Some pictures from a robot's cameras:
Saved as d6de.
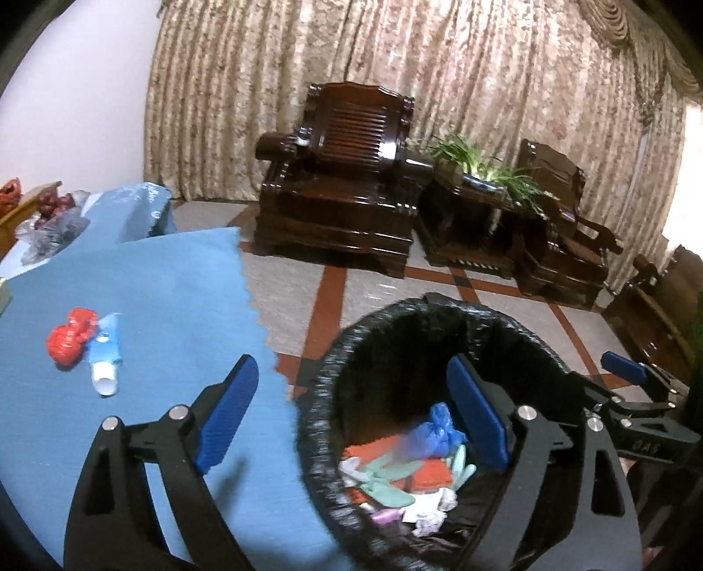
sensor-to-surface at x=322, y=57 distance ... 1.36 m.
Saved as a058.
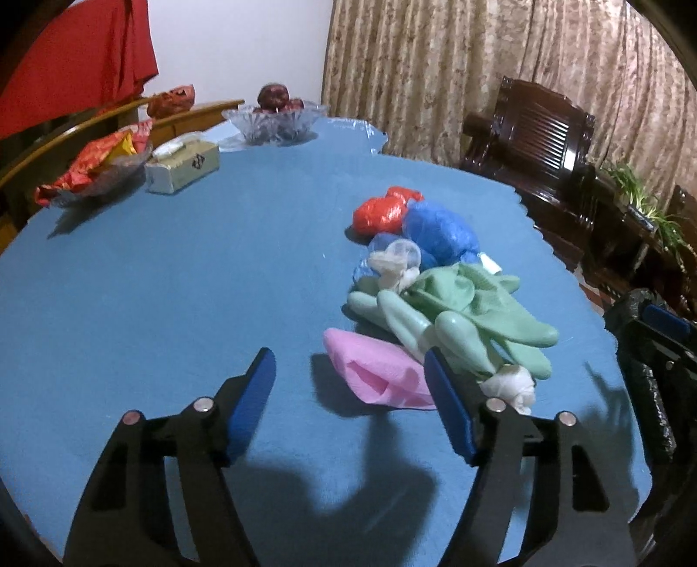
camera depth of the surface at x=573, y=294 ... 0.25 m.
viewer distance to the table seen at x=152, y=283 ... 0.20 m.
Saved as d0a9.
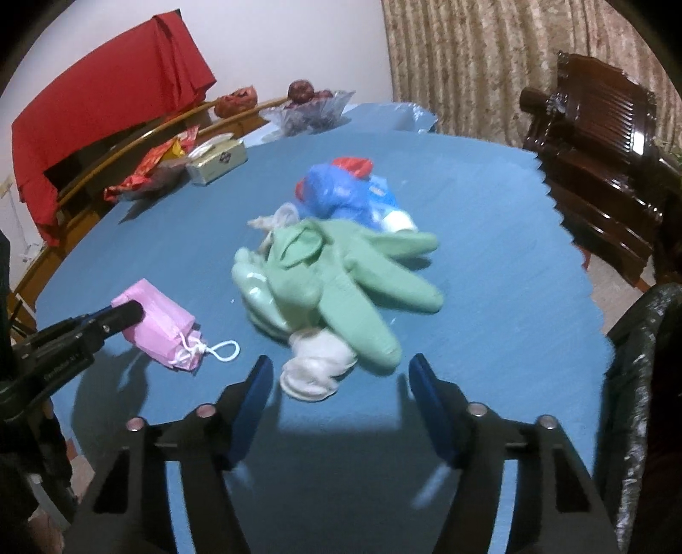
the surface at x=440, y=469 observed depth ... 0.10 m.
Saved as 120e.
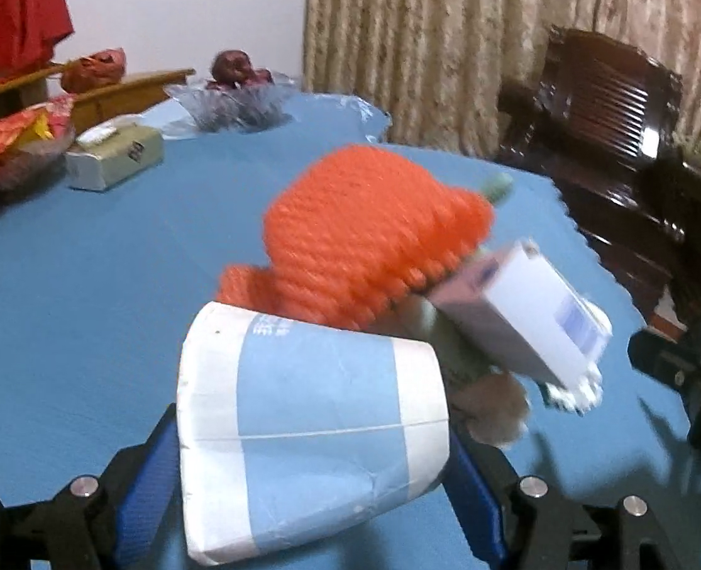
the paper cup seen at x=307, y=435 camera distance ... 0.09 m.
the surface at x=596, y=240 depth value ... 1.15 m.
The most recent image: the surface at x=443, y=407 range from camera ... 0.10 m.
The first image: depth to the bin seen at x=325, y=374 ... 0.23 m.
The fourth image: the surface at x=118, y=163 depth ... 0.41 m.
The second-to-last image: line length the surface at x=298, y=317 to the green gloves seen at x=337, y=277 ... 0.03 m.
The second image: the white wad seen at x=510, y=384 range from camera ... 0.13 m.
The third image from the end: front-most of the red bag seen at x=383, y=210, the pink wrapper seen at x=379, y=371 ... The pink wrapper.
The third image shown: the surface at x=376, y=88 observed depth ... 1.85 m.
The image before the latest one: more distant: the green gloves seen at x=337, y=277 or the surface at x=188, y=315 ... The surface at x=188, y=315.
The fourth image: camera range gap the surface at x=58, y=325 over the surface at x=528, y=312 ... 0.09 m.
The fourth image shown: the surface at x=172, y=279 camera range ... 0.27 m.
